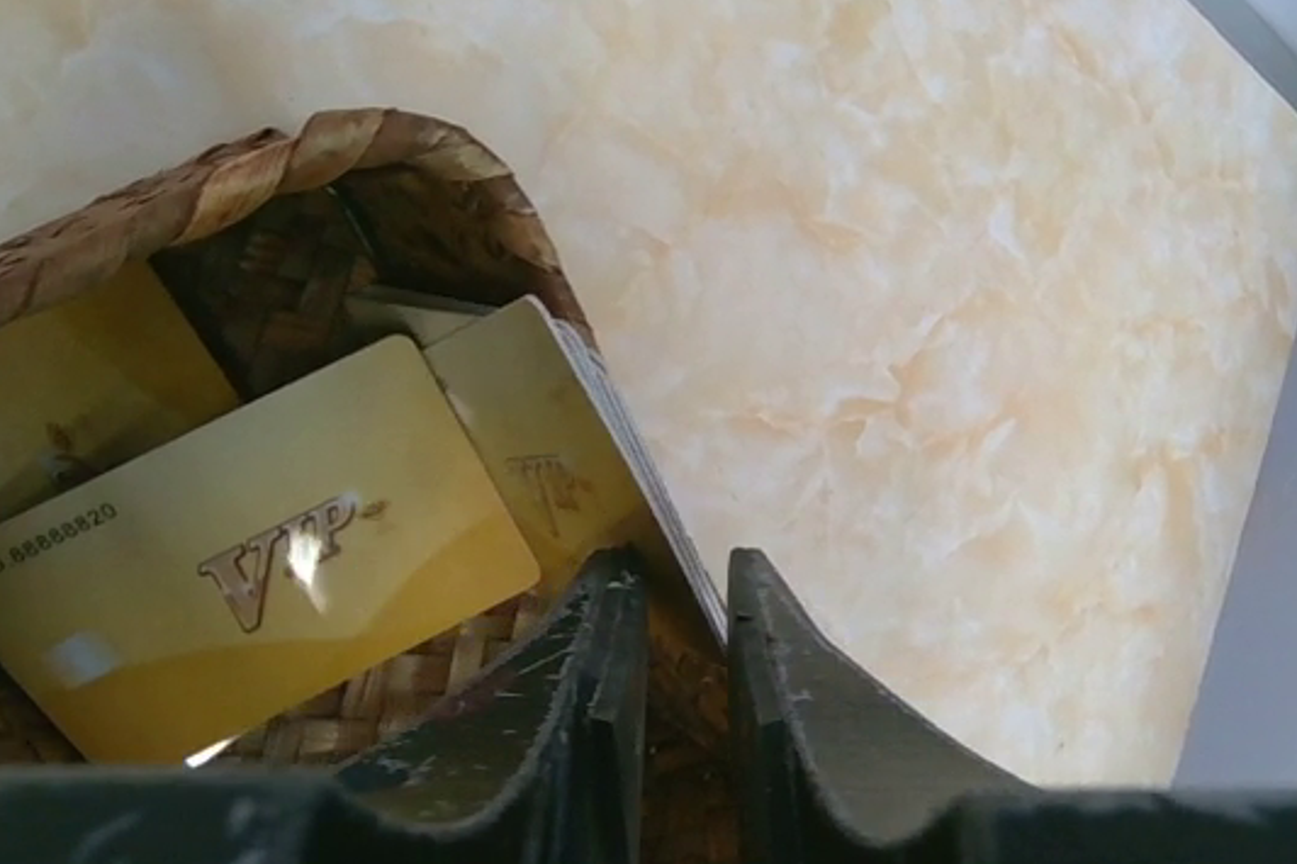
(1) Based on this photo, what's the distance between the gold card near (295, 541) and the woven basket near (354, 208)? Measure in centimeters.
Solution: about 6.0 centimetres
